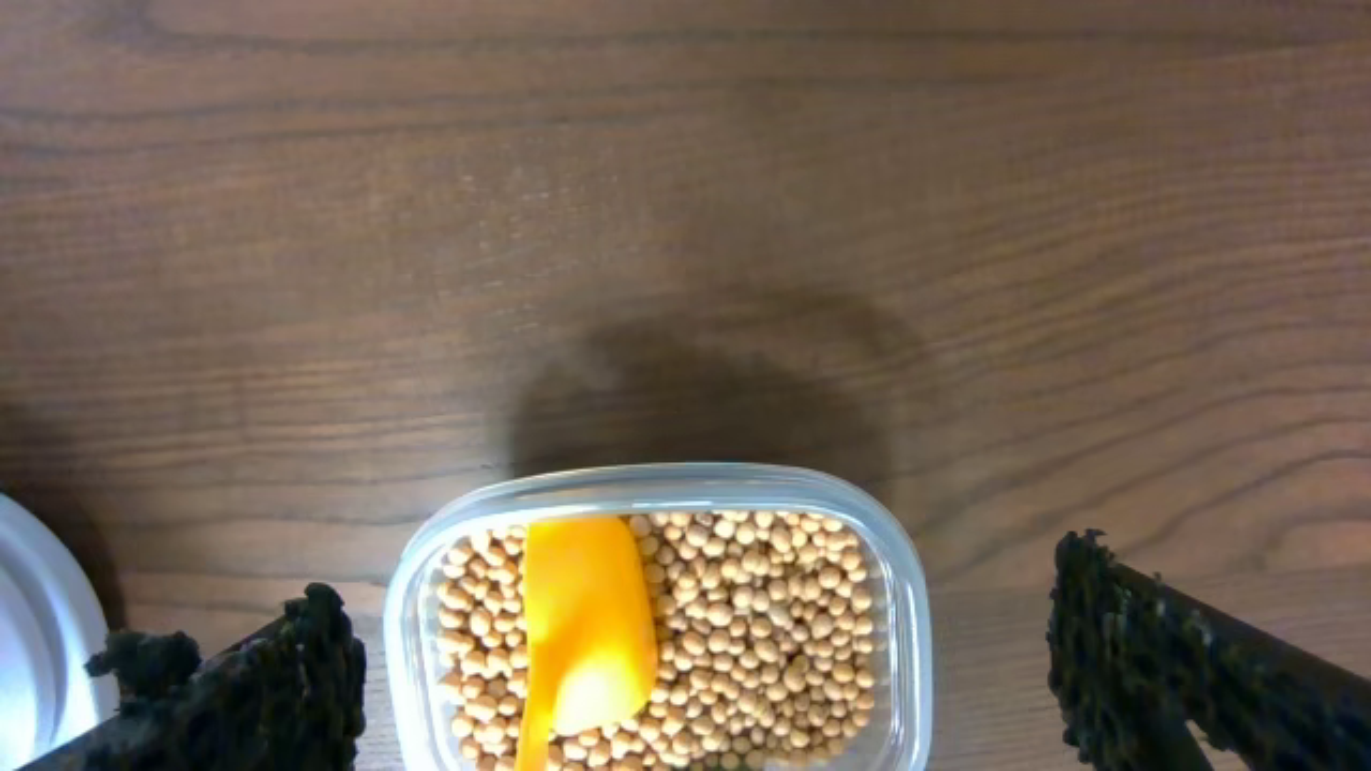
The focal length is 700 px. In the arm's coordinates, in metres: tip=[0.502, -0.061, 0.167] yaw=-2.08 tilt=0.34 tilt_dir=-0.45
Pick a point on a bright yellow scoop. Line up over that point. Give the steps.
Bright yellow scoop: pixel (588, 611)
Going straight down, the gripper lands at: (689, 471)
Error right in the picture ~ -0.029 m
Error up in the picture ~ -0.038 m
Picture right, in the arm's axes = (cos(yaw), sin(yaw)) = (cos(-2.08), sin(-2.08)) = (-0.487, -0.873)
Picture up, in the arm's axes = (-sin(yaw), cos(yaw)) = (0.873, -0.487)
Move = error right * picture right + error up * picture up = -0.029 * (-0.487, -0.873) + (-0.038) * (0.873, -0.487) = (-0.019, 0.044) m
Goal = tip + move = (0.502, -0.061) + (-0.019, 0.044) = (0.483, -0.017) m
Length of the move = sqrt((-0.019)**2 + 0.044**2) = 0.048 m
Lined up to begin with (within 0.02 m)? 0.048 >= 0.02, so no
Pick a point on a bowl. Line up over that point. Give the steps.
Bowl: pixel (615, 491)
Going straight down, the gripper lands at: (689, 471)
Error right in the picture ~ -0.022 m
Error up in the picture ~ -0.005 m
Picture right, in the arm's axes = (cos(yaw), sin(yaw)) = (cos(-2.08), sin(-2.08)) = (-0.487, -0.873)
Picture up, in the arm's axes = (-sin(yaw), cos(yaw)) = (0.873, -0.487)
Move = error right * picture right + error up * picture up = -0.022 * (-0.487, -0.873) + (-0.005) * (0.873, -0.487) = (0.006, 0.022) m
Goal = tip + move = (0.502, -0.061) + (0.006, 0.022) = (0.508, -0.039) m
Length of the move = sqrt(0.006**2 + 0.022**2) = 0.023 m
Lined up to begin with (within 0.02 m)? 0.023 >= 0.02, so no
